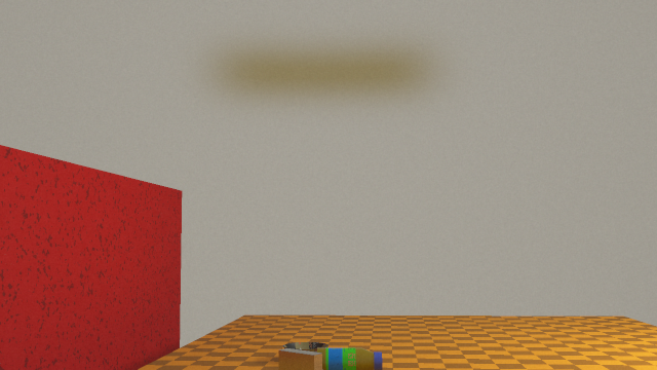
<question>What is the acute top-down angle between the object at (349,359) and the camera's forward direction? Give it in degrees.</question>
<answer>89</answer>
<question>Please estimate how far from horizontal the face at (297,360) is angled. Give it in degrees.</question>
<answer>90</answer>
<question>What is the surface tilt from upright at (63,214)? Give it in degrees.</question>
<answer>0</answer>
